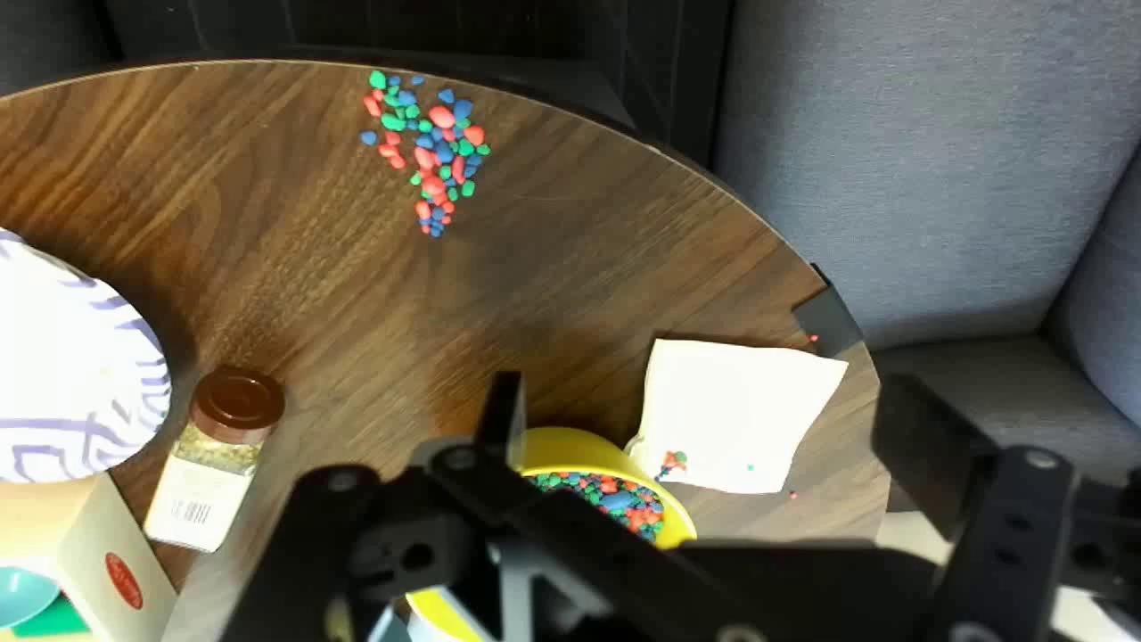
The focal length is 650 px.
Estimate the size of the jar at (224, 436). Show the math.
Real span ≈ 10.8 cm
Edges: (180, 545), (251, 371)
Apparent span = √((251 - 180)² + (545 - 371)²) = 188 px
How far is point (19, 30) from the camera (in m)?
0.90
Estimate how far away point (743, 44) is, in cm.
108.6
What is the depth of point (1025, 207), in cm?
108.7
